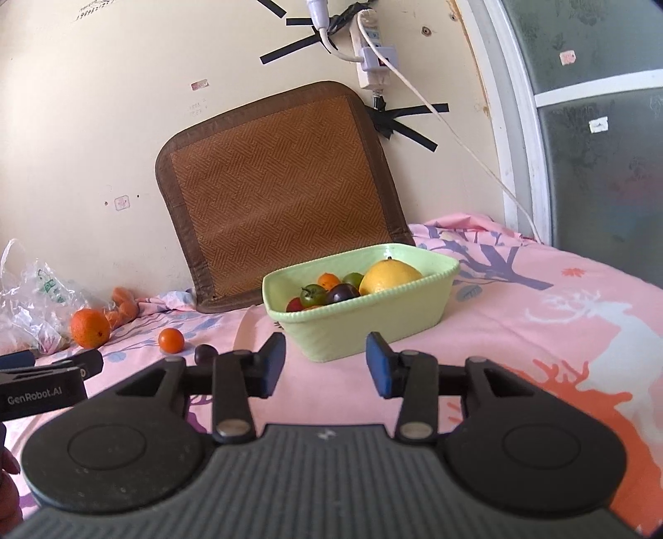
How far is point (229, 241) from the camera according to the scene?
516 millimetres

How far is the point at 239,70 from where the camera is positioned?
46.2 centimetres

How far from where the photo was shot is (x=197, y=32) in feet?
1.409

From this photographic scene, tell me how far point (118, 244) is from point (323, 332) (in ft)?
1.623

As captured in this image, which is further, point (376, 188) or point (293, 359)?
point (376, 188)

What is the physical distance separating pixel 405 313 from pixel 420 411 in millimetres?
184

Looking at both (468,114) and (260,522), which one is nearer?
(260,522)

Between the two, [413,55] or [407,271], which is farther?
[413,55]

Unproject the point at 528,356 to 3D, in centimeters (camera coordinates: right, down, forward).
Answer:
(15.0, 6.6, 18.3)

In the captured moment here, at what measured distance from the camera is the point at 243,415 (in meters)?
0.061

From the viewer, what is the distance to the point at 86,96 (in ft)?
1.385

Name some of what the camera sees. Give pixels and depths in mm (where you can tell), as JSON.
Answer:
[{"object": "power strip", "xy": [371, 54], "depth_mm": 413}, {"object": "large yellow citrus", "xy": [390, 276], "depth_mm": 260}, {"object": "green tomato", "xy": [313, 295], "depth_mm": 286}, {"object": "small orange fruit", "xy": [330, 281]}, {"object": "pale green basket", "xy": [365, 328]}, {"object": "pink tree-print sheet", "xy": [539, 340], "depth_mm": 195}]

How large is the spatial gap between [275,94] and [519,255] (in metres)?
0.468

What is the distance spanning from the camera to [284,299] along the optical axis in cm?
36.0

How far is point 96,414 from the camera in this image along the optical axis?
0.050m

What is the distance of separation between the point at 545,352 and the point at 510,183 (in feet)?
1.568

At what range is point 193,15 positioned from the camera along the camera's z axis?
1.366 ft

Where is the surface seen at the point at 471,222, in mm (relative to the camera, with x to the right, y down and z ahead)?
(275, -82, 526)
